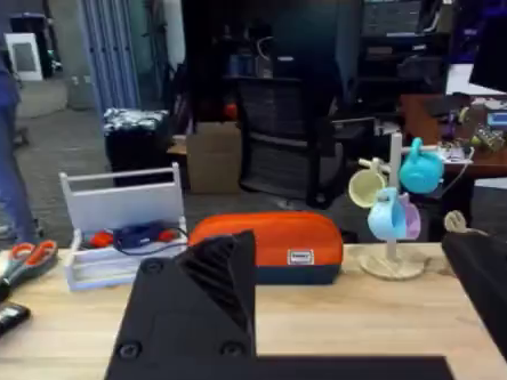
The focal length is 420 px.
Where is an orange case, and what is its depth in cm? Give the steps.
Pixel: (265, 247)
Edge pixels: (266, 211), (266, 283)
Span in pixels = 283 - 211 = 72 px
Physical span ≈ 10.8 cm
Depth = focal length * physical span / span in pixels = 420 * 10.8 / 72 = 63.0 cm
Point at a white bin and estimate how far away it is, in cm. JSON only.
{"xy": [122, 217], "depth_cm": 70.9}
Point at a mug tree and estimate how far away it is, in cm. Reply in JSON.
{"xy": [392, 253], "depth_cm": 65.2}
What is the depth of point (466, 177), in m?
1.439
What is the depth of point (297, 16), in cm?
350.7
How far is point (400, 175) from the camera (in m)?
0.587
